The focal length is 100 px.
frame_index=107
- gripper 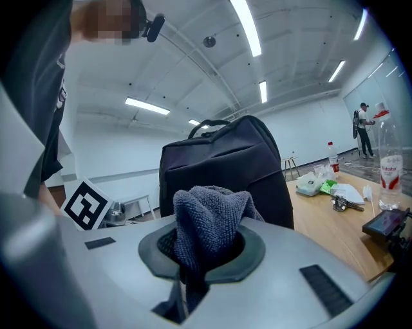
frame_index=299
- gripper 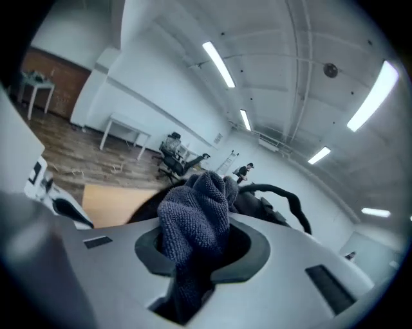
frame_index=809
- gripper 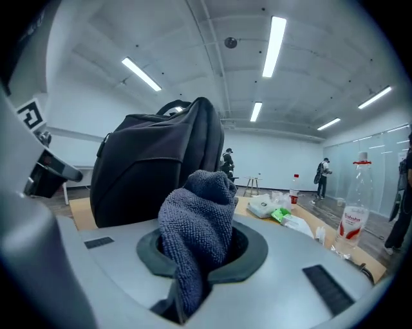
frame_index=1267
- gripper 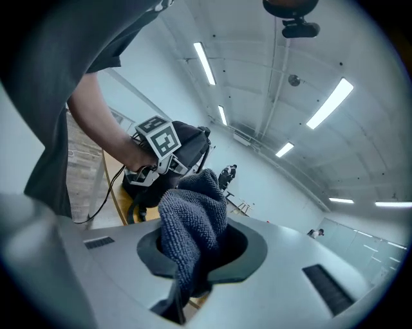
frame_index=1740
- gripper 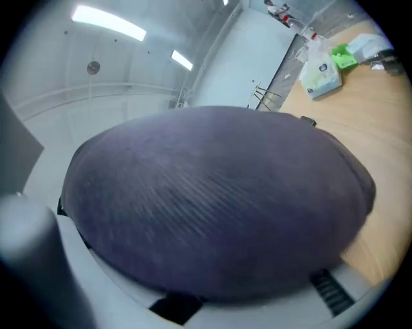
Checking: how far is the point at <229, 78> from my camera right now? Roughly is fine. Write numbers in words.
Three hundred four centimetres.
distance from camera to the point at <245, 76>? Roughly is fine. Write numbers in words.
Two hundred eighty-three centimetres.
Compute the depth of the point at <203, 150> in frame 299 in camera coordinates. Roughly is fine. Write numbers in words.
Four hundred eighty-seven centimetres.
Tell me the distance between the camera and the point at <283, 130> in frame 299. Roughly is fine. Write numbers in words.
Three hundred one centimetres.
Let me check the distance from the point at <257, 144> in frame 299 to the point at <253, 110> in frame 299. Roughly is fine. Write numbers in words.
One hundred seventy-seven centimetres.
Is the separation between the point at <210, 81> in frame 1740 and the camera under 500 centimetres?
Yes.
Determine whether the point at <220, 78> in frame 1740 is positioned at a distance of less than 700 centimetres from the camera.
Yes.
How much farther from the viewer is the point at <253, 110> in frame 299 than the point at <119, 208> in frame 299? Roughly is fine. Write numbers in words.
Two hundred eighty-two centimetres.
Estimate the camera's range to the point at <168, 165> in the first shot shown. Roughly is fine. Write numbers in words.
Twenty-two centimetres.
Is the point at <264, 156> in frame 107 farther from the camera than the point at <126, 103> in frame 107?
No.
